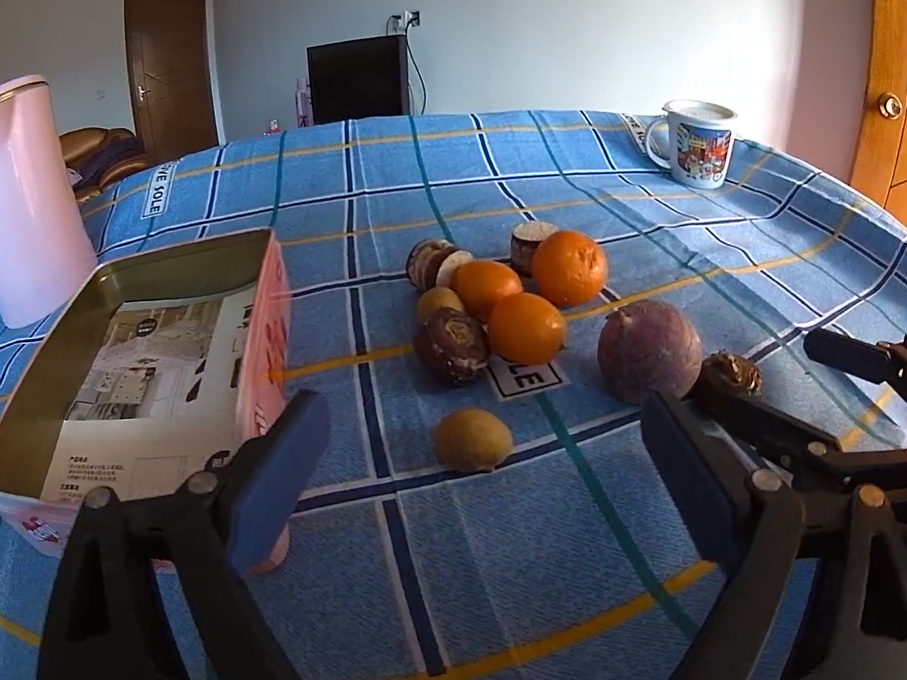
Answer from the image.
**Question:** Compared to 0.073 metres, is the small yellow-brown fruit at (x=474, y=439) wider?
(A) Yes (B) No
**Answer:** (B)

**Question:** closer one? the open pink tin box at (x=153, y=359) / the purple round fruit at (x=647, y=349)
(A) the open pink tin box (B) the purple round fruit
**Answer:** (B)

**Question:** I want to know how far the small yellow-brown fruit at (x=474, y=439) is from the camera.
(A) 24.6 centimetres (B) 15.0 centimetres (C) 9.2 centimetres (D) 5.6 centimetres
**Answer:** (B)

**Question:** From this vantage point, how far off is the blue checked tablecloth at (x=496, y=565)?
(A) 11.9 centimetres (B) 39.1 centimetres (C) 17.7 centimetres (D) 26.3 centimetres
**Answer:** (A)

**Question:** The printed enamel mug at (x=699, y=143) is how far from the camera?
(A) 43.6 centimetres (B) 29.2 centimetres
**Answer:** (A)

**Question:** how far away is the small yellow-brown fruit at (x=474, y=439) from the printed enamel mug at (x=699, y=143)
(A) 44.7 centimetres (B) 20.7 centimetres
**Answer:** (A)

